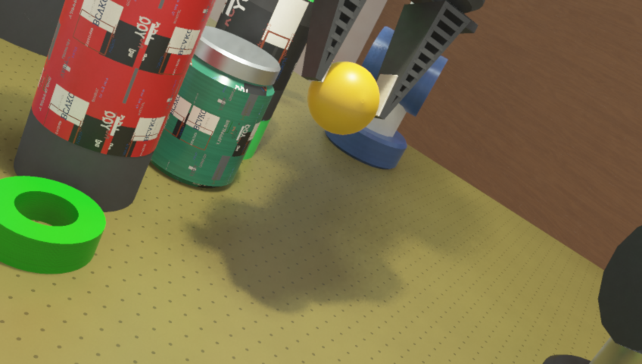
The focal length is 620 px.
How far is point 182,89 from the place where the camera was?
439 millimetres

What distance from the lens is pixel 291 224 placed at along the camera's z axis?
48.9cm

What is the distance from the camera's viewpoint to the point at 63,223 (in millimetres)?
344

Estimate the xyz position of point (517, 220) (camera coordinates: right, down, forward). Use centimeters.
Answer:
(25.3, 4.9, 80.4)

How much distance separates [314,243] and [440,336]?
11.5 cm

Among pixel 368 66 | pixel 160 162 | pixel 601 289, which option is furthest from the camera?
pixel 368 66

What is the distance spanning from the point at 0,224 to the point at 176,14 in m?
0.139

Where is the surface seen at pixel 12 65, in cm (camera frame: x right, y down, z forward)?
(-25.0, -9.4, 50.7)

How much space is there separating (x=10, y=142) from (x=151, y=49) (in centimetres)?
13.4

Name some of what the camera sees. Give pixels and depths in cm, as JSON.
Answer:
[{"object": "ball", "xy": [344, 98], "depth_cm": 32.4}, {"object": "jar", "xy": [216, 111], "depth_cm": 43.8}]

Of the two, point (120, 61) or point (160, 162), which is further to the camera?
point (160, 162)

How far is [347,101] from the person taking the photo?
1.065ft

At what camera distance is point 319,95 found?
0.329m

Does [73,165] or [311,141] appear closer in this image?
[73,165]

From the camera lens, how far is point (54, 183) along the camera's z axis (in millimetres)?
348

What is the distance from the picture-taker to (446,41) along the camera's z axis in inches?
13.80

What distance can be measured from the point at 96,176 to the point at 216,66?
0.380ft

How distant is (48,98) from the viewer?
1.154ft
